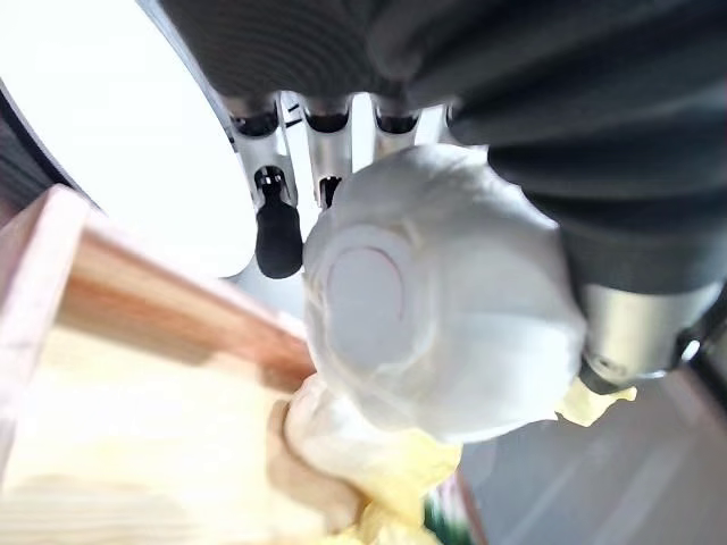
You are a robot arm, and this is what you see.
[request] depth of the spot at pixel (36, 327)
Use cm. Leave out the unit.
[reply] 13.2
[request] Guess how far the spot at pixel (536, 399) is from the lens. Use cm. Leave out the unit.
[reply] 8.5
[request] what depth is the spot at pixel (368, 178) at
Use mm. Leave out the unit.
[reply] 100
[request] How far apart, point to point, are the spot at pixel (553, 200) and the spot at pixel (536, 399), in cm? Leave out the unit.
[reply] 5.0
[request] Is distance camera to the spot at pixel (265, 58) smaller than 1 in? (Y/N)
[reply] N
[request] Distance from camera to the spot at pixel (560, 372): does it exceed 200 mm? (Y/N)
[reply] N
